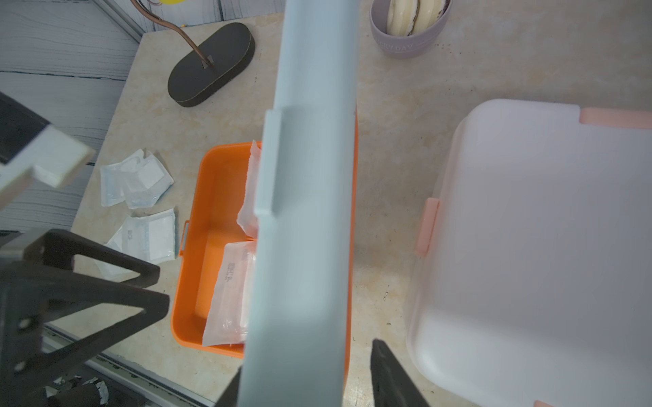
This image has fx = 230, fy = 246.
Between pixel [69, 45] and the white kit at [528, 246], the object deeper in the scene is pixel [69, 45].
As for pixel [469, 196] and pixel [447, 51], the farther away is pixel [447, 51].
Pixel [277, 209] and pixel [169, 262] differ in depth, and the closer of them is pixel [277, 209].
Pixel [194, 175] has a depth from the camera of 46.0 cm.
The estimated distance from the white kit at [528, 246] to pixel [169, 262] is 50.6 cm.
